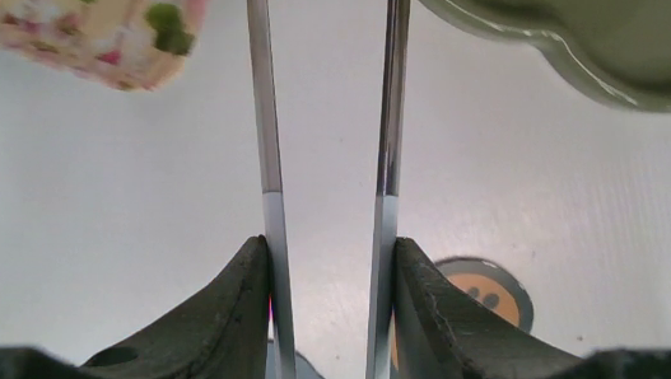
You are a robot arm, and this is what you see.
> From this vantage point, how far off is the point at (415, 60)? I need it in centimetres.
26.2 centimetres
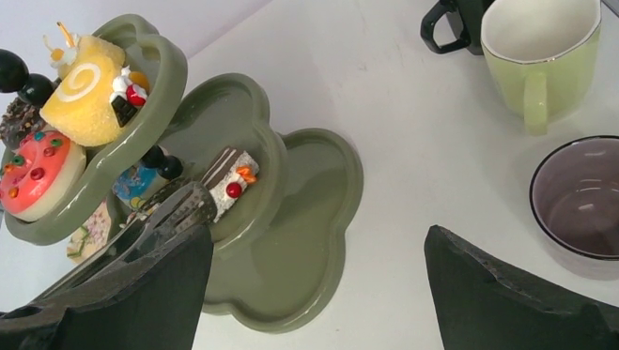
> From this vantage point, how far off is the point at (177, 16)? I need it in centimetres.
71.0 centimetres
